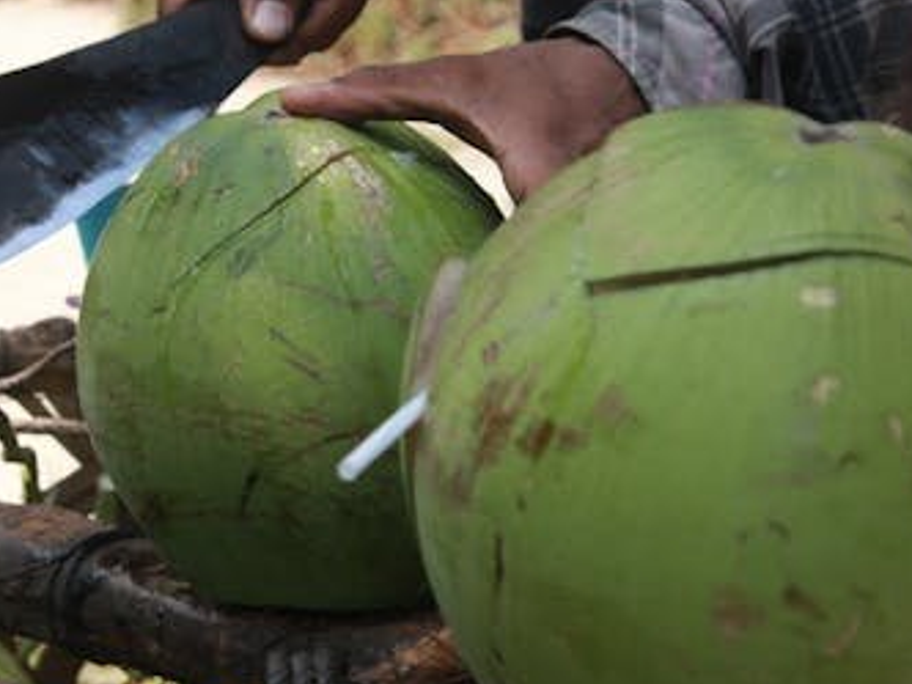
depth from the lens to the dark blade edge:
1.41 m.
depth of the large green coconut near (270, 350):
1.27 m.
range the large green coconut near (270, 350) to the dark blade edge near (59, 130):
0.20 m.
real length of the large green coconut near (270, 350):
0.19 m.
